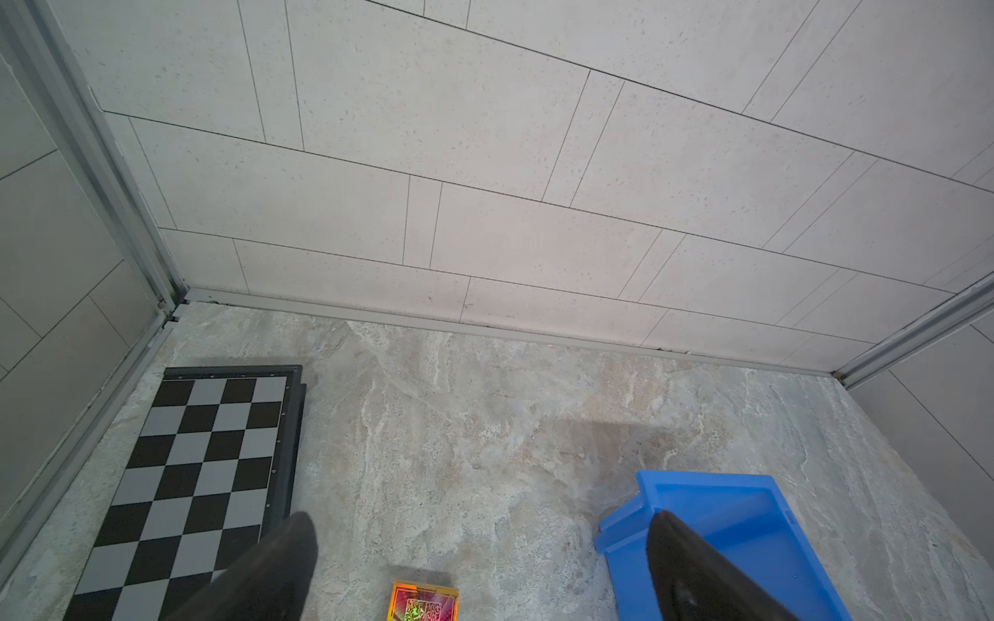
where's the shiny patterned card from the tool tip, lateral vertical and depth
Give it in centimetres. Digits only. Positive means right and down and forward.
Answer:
(-6.3, +23.9, +9.7)
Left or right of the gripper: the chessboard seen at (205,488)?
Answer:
left
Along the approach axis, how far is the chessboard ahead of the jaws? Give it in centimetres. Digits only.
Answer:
13.7
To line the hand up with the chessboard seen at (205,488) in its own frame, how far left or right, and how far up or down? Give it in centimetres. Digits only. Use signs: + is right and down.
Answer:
(-23.7, +16.3)
